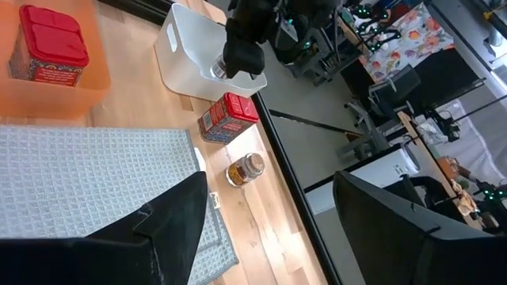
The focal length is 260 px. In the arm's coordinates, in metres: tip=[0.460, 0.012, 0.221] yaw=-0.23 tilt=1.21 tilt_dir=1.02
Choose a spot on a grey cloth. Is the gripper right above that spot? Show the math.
Grey cloth: at (81, 173)
Going straight down, the gripper lands: below the picture
Gap right in the picture ~ -0.063 m
Gap up in the picture ~ 0.096 m
Picture right, in the arm's axes = (cos(yaw), sin(yaw)) = (cos(-0.23), sin(-0.23)) = (0.974, -0.228)
Picture up, in the arm's axes = (-sin(yaw), cos(yaw)) = (0.228, 0.974)
Move = gap right * picture right + gap up * picture up = -0.063 * (0.974, -0.228) + 0.096 * (0.228, 0.974) = (-0.039, 0.108) m
Goal = tip + move = (0.460, 0.012) + (-0.039, 0.108) = (0.421, 0.120) m
Distance to move = sqrt((-0.039)**2 + 0.108**2) = 0.115 m
Lined up (within 0.02 m)? 0.115 >= 0.02, so no
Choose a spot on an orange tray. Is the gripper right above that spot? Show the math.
Orange tray: at (30, 99)
Going straight down, the gripper lands: below the picture
Gap right in the picture ~ -0.132 m
Gap up in the picture ~ 0.134 m
Picture right, in the arm's axes = (cos(yaw), sin(yaw)) = (cos(-0.23), sin(-0.23)) = (0.974, -0.228)
Picture up, in the arm's axes = (-sin(yaw), cos(yaw)) = (0.228, 0.974)
Move = gap right * picture right + gap up * picture up = -0.132 * (0.974, -0.228) + 0.134 * (0.228, 0.974) = (-0.098, 0.161) m
Goal = tip + move = (0.460, 0.012) + (-0.098, 0.161) = (0.362, 0.173) m
Distance to move = sqrt((-0.098)**2 + 0.161**2) = 0.188 m
Lined up (within 0.02 m)? 0.188 >= 0.02, so no
